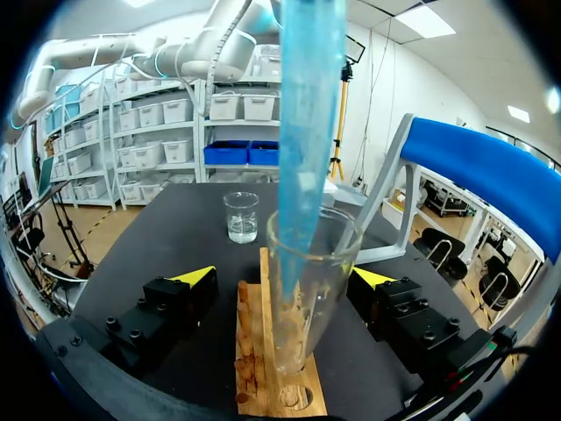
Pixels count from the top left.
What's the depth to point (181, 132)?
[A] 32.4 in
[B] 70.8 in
B
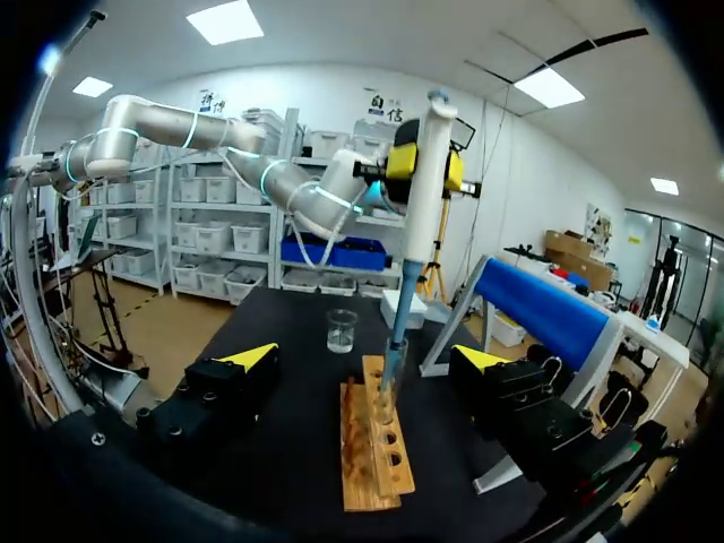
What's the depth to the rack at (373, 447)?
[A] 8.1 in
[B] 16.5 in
A
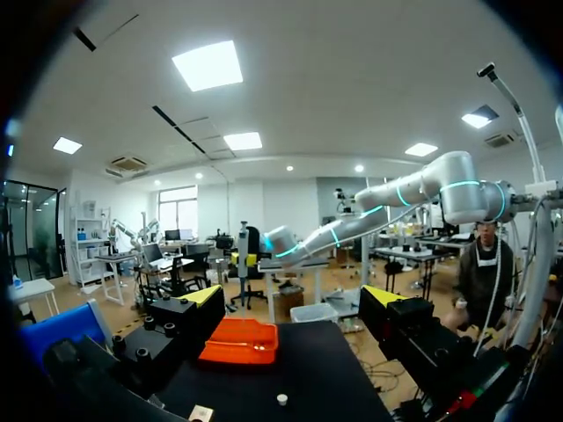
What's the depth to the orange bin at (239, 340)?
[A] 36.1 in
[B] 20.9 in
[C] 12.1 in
B
